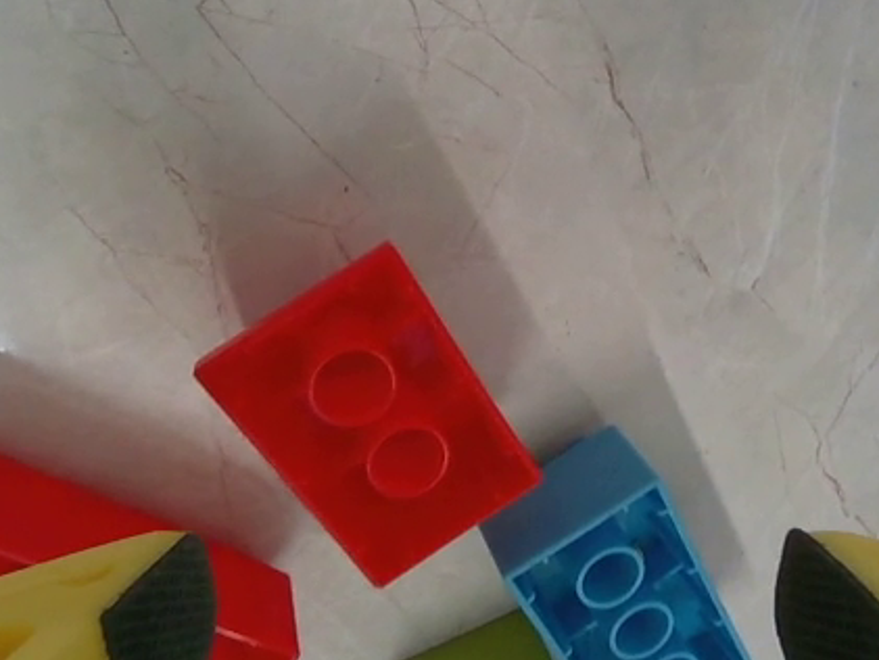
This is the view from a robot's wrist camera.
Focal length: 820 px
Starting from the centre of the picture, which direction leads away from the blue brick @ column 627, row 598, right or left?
left
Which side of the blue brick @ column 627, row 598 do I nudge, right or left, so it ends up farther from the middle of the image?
left
